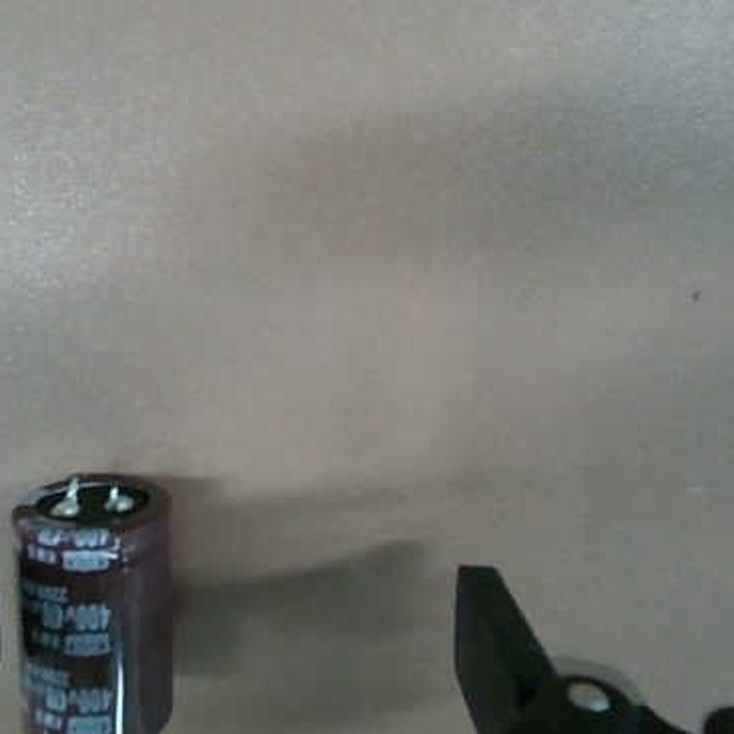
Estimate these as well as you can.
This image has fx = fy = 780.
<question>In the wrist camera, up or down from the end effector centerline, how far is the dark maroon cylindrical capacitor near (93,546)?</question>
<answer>0.9in up</answer>
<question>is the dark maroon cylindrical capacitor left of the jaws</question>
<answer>Yes</answer>
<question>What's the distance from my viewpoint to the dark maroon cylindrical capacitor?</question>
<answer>5.5in</answer>
